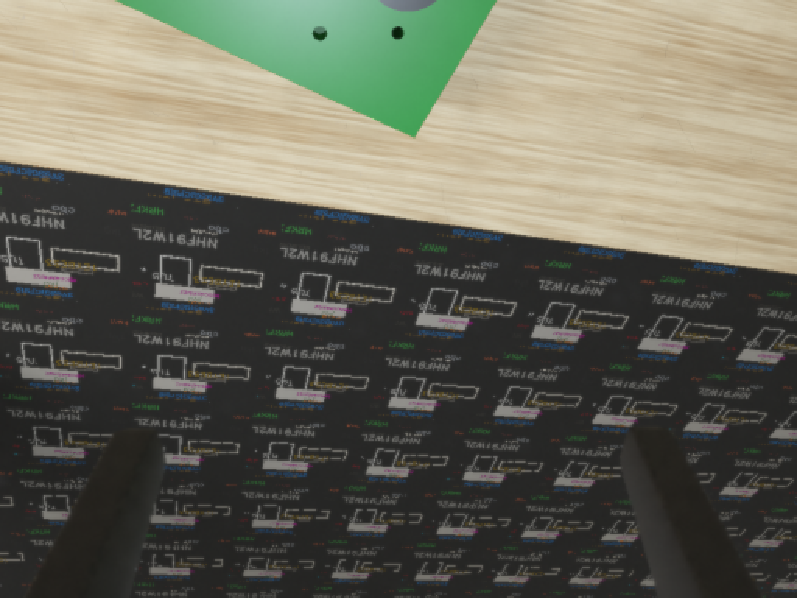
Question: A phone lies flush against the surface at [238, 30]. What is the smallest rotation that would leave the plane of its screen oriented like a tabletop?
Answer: 0°

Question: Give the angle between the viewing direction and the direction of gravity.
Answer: 41°

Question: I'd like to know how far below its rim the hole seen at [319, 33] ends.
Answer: 1.3 centimeters

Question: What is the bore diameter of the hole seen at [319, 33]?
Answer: 0.9 centimeters

